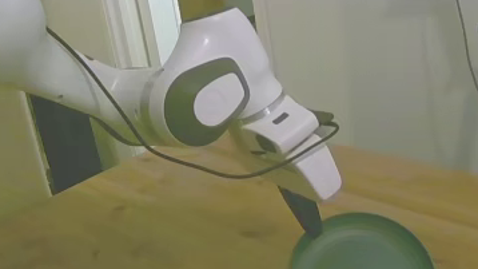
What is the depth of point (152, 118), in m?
0.564
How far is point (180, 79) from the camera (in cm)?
55.7
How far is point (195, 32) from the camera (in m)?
0.600
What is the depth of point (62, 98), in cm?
57.8
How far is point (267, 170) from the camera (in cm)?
71.0
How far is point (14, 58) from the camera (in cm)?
44.4
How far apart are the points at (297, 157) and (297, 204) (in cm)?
13.0
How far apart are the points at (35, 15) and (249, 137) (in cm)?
28.3
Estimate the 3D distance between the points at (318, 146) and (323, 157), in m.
0.014
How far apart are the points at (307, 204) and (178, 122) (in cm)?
25.0
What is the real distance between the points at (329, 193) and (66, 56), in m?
0.337
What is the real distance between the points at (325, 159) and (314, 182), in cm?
3.0
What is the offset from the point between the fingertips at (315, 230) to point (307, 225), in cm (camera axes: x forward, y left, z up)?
-1.9, 1.2, 1.3
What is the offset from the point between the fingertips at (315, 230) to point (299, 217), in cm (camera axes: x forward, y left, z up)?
-1.1, 2.3, 2.2
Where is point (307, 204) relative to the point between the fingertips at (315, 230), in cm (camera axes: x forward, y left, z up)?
-3.1, 1.2, 4.6
